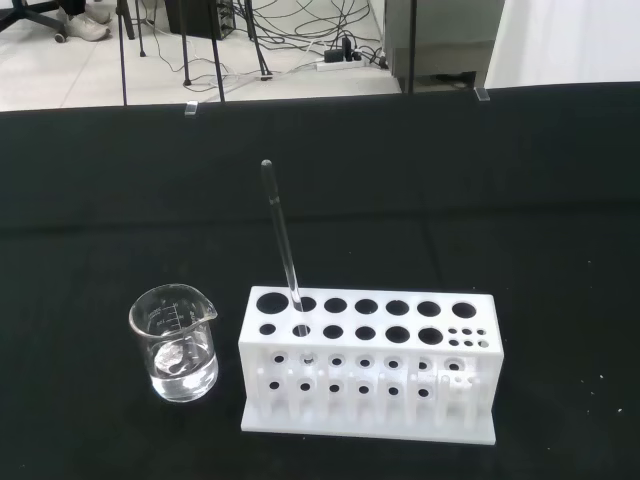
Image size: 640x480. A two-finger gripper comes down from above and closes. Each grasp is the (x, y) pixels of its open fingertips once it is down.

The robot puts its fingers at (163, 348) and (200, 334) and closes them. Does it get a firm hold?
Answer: No

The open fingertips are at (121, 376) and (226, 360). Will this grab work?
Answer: No

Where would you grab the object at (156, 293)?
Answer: [[127, 345], [224, 316]]

